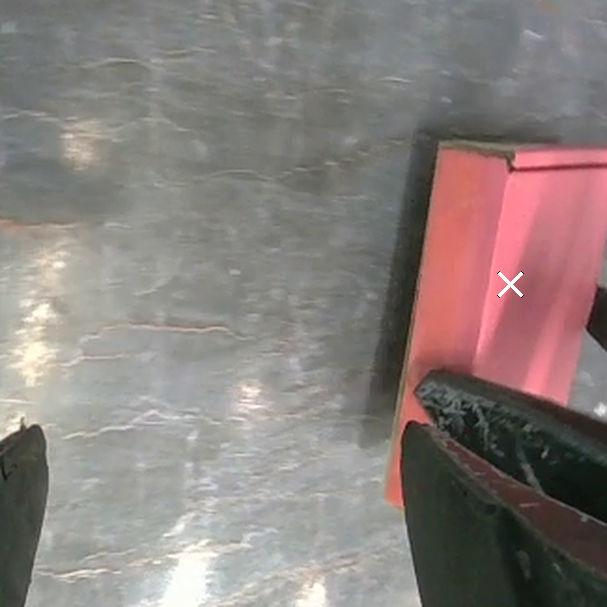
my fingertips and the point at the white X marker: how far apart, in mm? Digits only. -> 129
